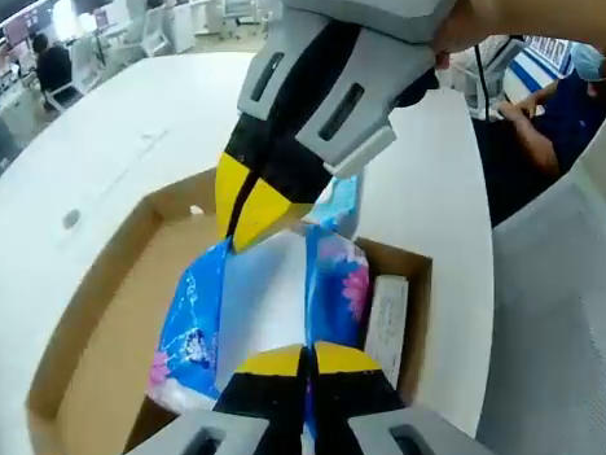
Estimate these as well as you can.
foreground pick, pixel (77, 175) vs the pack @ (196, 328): The pack @ (196, 328).
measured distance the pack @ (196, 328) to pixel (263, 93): 11.7 centimetres.
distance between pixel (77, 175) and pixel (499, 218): 108.9 centimetres.
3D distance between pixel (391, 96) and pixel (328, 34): 4.4 centimetres.
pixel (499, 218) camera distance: 68.7 centimetres.
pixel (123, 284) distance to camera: 24.8 centimetres.
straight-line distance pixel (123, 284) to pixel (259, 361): 24.0 centimetres.
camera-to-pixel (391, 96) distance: 9.1 centimetres.
